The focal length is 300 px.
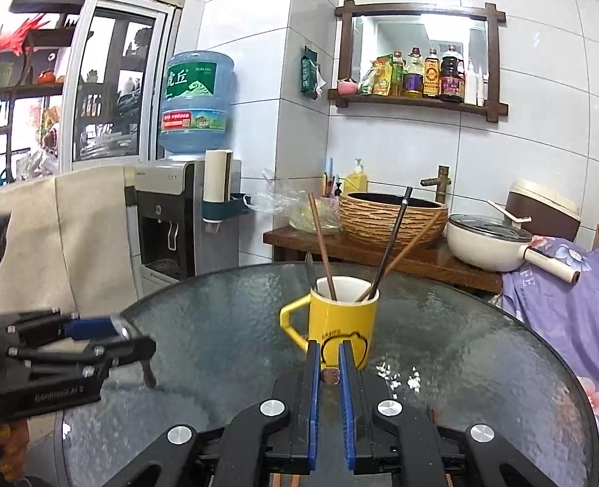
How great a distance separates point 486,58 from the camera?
916mm

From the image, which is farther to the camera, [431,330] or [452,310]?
[452,310]

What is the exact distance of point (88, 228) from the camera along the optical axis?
0.918 m

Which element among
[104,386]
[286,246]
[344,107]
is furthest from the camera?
[344,107]

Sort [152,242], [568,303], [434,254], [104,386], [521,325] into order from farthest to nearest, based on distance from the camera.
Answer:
[152,242], [434,254], [568,303], [521,325], [104,386]

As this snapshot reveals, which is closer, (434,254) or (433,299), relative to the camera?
(433,299)

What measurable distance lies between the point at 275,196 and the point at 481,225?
669 mm

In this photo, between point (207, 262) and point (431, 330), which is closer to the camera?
point (431, 330)

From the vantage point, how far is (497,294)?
70.1 cm

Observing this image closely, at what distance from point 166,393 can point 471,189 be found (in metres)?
1.239

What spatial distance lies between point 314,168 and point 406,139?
16.60 inches

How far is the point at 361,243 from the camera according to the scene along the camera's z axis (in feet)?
3.198

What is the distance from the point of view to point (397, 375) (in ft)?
1.157

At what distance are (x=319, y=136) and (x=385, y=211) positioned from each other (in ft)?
1.993

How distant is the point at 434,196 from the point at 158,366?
1.178m

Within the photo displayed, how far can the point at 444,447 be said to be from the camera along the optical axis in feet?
0.196

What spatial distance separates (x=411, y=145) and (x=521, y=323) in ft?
3.019

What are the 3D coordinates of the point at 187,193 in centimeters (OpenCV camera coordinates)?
(-36.5, -16.6, 92.9)

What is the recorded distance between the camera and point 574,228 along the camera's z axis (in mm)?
720

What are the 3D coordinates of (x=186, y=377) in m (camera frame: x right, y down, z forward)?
(-0.147, 0.166, 0.337)

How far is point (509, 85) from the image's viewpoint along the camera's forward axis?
0.900 meters

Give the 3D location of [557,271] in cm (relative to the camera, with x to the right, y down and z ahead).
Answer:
(65.9, 5.7, 56.4)

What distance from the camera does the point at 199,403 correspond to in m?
0.296
